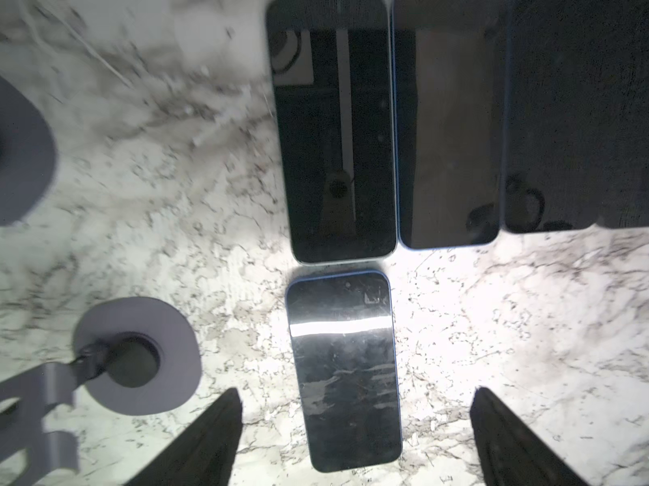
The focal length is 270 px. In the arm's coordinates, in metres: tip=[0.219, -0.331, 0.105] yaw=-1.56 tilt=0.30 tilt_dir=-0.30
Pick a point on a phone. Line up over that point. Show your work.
Phone: pixel (339, 308)
Spot straight below the gripper: (339, 303)
Error right in the image ≈ 0.000 m
Error up in the image ≈ -0.003 m
Image right, in the arm's axes = (cos(yaw), sin(yaw)) = (cos(-1.56), sin(-1.56)) = (0.011, -1.000)
Image up, in the arm's axes = (-sin(yaw), cos(yaw)) = (1.000, 0.011)
Move = error right × image right + error up × image up = 0.000 × (0.011, -1.000) + (-0.003) × (1.000, 0.011) = (-0.003, 0.000) m
Target = tip + move = (0.219, -0.331) + (-0.003, 0.000) = (0.216, -0.331) m
Distance to move = √((-0.003)² + 0.000²) = 0.003 m
Lined up to begin with (within 0.02 m)? 0.003 < 0.02, so yes
